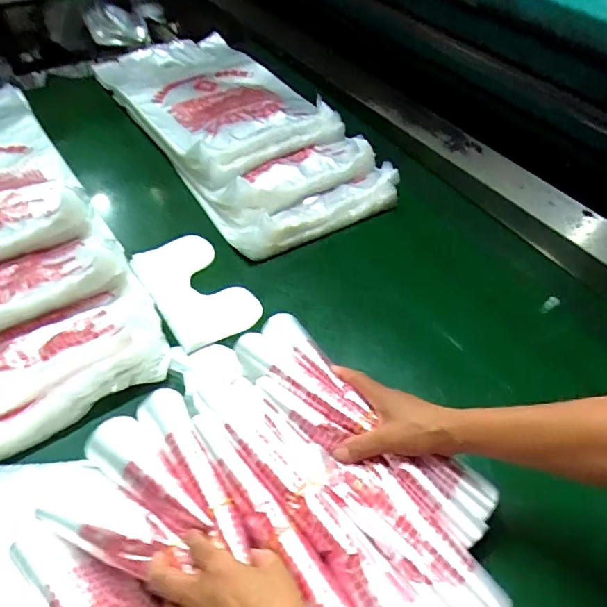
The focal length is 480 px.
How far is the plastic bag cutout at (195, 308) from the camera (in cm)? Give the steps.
Opposite edges: (170, 241), (229, 337)
Actual span ≈ 15.7 cm
Span in pixels = √((229 - 170)² + (337 - 241)²) = 113 px
Depth = focal length · actual span / span in pixels = 480 · 15.7 / 113 = 66.7 cm
